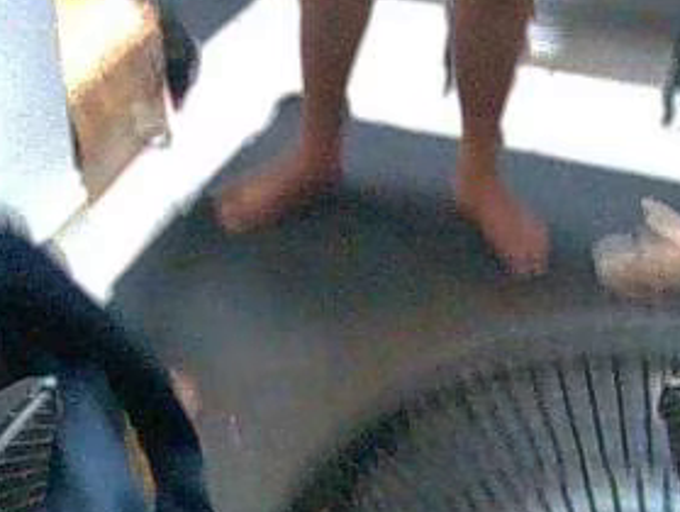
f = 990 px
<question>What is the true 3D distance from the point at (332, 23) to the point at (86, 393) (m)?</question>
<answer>around 1.020 m</answer>
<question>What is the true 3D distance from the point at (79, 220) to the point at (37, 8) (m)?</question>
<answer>around 0.307 m</answer>
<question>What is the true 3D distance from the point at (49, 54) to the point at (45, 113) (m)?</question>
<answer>around 0.069 m</answer>
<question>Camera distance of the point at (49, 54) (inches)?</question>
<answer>around 45.0 in</answer>
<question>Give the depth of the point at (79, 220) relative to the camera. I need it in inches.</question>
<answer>around 51.2 in</answer>
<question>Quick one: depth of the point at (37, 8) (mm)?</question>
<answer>around 1100 mm</answer>
